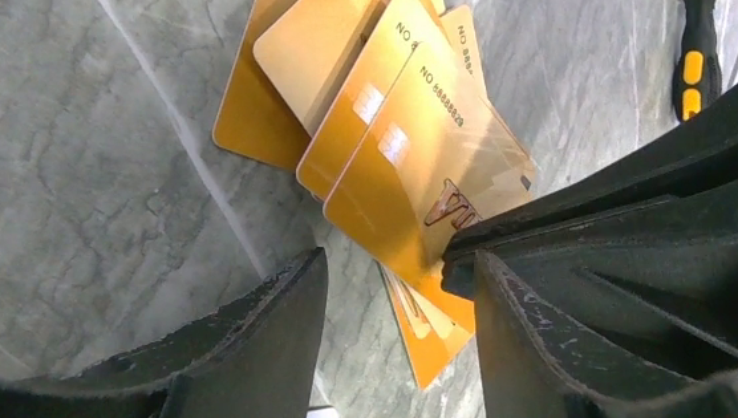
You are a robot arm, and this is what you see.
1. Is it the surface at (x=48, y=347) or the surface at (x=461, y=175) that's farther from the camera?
The surface at (x=461, y=175).
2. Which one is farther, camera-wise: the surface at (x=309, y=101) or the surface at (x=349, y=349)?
The surface at (x=349, y=349).
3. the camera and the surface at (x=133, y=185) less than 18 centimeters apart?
Yes.
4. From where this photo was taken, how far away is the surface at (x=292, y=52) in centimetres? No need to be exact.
13 centimeters.
